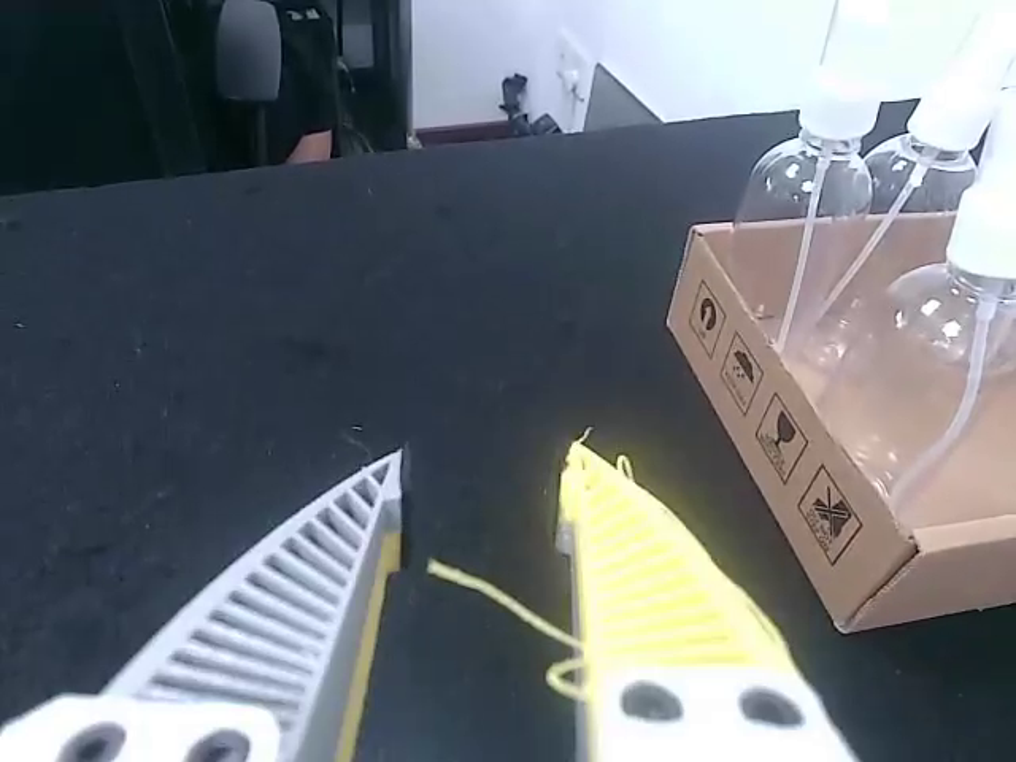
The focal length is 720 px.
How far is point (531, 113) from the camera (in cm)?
144.8
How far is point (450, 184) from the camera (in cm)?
36.0
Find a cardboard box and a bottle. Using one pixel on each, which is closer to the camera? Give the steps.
Cardboard box: pixel (880, 572), depth ≈ 18.6 cm
Bottle: pixel (813, 178), depth ≈ 22.2 cm
Compare the depths: 18.6 < 22.2
Closer to the camera: cardboard box
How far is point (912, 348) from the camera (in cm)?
19.2
